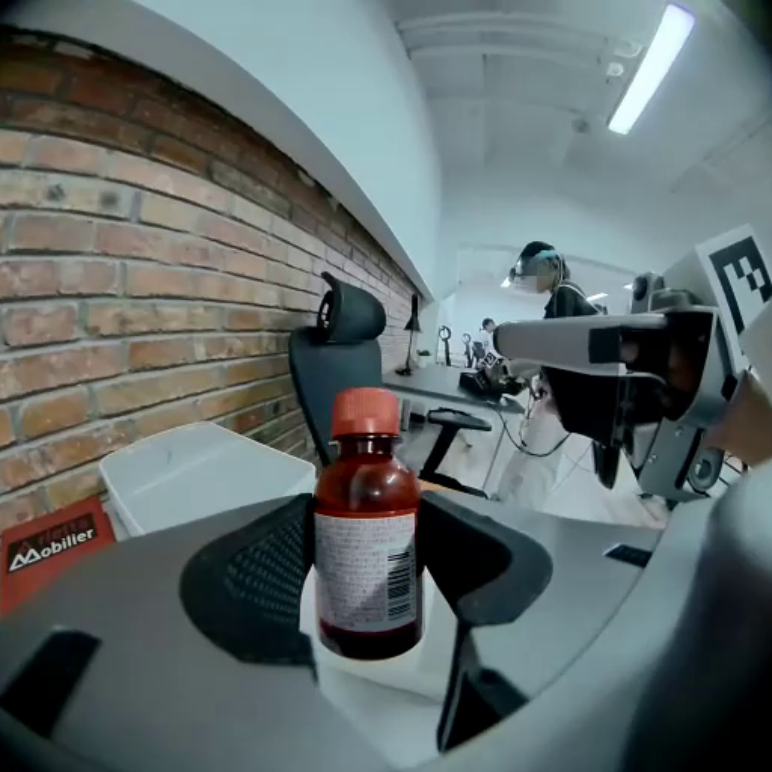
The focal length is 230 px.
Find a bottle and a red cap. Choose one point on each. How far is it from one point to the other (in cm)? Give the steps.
Bottle: pixel (368, 496), depth ≈ 7.1 cm
Red cap: pixel (362, 410), depth ≈ 8.7 cm
Offset in the image plane ≈ 2.7 cm
Depth offset = 8.7 - 7.1 = 1.6 cm
Straight-line distance = sqrt(offset in the image plane^2 + depth offset^2) = sqrt(2.7^2 + 1.6^2) = 3.1 cm
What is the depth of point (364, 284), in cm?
94.9
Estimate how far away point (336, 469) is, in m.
0.082
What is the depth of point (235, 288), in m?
0.407
